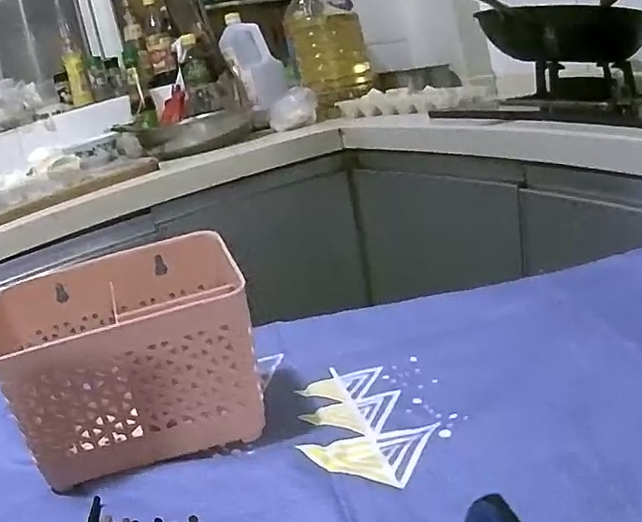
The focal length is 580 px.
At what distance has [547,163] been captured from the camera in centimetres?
68.6

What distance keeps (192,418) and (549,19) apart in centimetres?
73.5

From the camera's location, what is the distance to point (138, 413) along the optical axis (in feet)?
1.073

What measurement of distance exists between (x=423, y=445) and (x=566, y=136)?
0.466 meters

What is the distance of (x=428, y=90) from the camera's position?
1049 millimetres

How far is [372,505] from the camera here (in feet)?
0.944

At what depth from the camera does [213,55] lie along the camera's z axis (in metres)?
1.235

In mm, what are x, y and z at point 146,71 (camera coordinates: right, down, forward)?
(-411, -479, 1327)

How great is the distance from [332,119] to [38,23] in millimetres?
884

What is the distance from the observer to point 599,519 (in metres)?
0.250

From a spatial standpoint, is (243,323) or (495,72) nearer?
(243,323)

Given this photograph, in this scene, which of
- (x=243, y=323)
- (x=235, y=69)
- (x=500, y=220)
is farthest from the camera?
(x=235, y=69)

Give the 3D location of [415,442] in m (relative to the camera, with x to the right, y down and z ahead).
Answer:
(0.060, 0.107, 0.334)

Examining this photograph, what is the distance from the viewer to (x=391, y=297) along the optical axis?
3.454 ft

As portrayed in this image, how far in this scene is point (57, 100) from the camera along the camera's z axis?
49.25 inches

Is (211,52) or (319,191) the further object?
(211,52)

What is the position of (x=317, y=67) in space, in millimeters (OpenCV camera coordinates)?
(4, -416, 1191)

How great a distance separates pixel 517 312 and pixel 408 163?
0.462 m

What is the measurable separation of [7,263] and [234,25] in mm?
774

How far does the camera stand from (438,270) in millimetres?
923

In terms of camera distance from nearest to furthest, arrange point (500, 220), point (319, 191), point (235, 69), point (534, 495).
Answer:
1. point (534, 495)
2. point (500, 220)
3. point (319, 191)
4. point (235, 69)

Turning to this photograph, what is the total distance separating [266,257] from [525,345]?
60.8cm

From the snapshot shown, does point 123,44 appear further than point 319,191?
Yes
